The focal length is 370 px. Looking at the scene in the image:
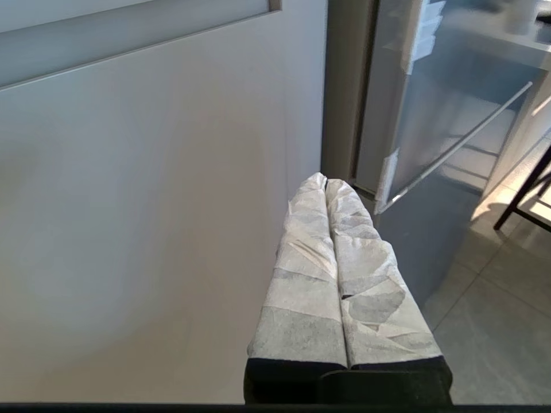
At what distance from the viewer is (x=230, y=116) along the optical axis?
37.4cm

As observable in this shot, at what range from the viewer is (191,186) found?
1.259 ft

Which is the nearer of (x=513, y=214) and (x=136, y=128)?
(x=136, y=128)

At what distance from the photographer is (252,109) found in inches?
15.38

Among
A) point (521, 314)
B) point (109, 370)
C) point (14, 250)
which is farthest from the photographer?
point (521, 314)

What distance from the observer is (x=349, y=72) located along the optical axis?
1.511ft

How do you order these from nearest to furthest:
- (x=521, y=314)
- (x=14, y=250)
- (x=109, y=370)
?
(x=14, y=250), (x=109, y=370), (x=521, y=314)

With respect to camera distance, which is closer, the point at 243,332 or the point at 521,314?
the point at 243,332

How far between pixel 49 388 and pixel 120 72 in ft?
1.024

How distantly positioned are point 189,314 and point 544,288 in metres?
1.389

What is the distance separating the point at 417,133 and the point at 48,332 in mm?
472

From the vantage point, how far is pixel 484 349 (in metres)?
1.187

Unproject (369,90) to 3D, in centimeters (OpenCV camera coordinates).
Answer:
(11.2, -13.9, 45.0)

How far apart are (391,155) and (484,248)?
123.0 cm

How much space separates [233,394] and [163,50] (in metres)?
0.622

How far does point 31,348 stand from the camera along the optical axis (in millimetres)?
340

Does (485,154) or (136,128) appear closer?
(136,128)

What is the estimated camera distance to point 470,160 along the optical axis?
76.5 centimetres

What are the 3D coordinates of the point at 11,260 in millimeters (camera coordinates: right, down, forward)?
(-199, 41, 292)

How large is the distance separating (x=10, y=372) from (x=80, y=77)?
262 millimetres

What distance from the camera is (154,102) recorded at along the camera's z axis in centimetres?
31.2

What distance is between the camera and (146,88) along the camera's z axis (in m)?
0.301

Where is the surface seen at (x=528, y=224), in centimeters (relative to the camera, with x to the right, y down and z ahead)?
(107.0, 7.7, 155.6)
